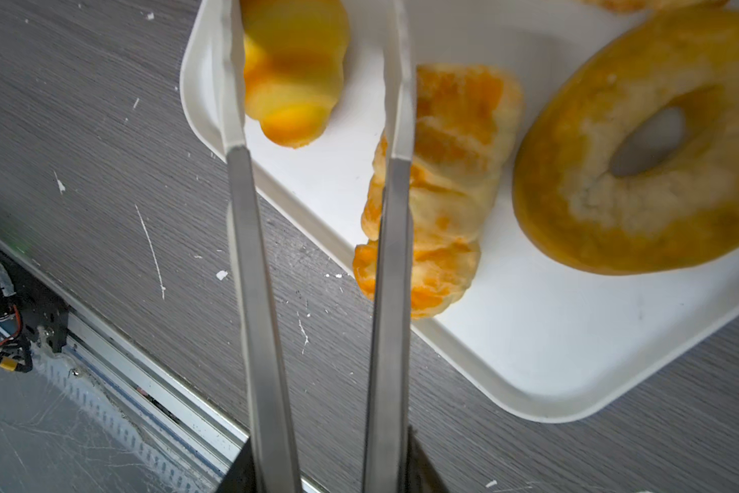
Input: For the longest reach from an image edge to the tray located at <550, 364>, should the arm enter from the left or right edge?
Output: Left
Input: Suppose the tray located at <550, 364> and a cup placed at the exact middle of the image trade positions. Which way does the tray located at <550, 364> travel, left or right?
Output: Left
